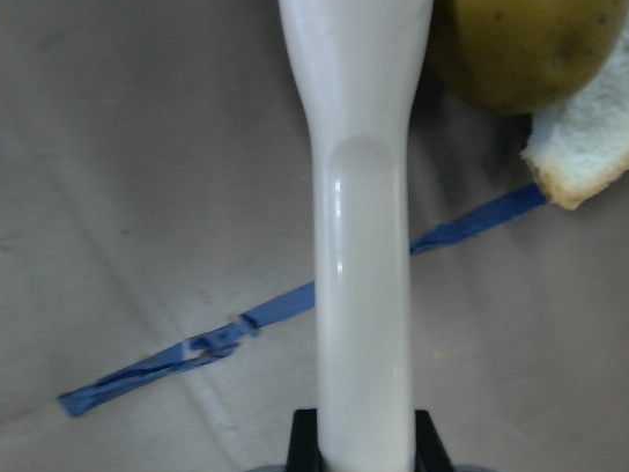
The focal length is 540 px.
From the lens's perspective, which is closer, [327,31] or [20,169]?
[327,31]

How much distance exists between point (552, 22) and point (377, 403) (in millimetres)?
100

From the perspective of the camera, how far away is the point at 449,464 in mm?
123

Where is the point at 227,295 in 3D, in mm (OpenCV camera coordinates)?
(-33, 23, 205)

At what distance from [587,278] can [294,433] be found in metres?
0.135

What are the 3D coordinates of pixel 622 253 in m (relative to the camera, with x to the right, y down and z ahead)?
(0.119, 0.007, 0.204)

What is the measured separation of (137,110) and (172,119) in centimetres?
1.2

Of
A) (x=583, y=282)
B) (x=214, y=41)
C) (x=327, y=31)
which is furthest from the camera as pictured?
(x=583, y=282)

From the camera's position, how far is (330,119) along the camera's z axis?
0.396 ft

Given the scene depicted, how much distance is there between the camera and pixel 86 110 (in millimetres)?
185

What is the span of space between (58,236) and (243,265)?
67 mm

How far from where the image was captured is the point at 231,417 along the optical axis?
0.220 metres

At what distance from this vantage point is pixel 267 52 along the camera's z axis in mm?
181

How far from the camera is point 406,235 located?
0.407ft

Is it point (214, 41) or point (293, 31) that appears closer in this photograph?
point (293, 31)

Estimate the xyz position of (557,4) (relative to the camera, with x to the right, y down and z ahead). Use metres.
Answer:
(0.058, -0.055, 0.127)

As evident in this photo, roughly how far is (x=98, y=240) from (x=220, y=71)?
0.075m

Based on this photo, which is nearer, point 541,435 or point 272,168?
point 272,168

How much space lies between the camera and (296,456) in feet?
0.422

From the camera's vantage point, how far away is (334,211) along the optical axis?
12.2 cm

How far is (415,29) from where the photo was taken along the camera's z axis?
12.1 centimetres

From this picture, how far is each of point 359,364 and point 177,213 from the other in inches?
4.03

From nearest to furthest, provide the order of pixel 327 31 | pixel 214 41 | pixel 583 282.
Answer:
pixel 327 31 < pixel 214 41 < pixel 583 282
